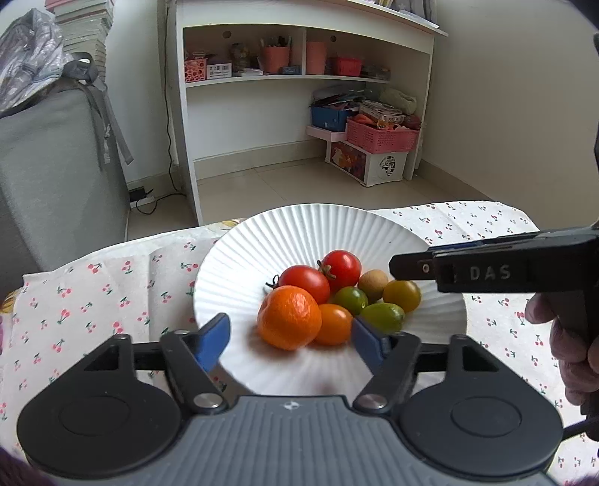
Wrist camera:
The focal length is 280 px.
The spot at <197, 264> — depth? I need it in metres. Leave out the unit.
0.270
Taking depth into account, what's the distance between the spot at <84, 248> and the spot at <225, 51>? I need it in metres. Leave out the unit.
0.900
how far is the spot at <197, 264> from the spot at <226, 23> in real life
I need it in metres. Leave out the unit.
0.653
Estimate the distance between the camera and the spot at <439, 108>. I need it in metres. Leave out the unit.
0.966
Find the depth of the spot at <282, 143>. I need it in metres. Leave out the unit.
1.269
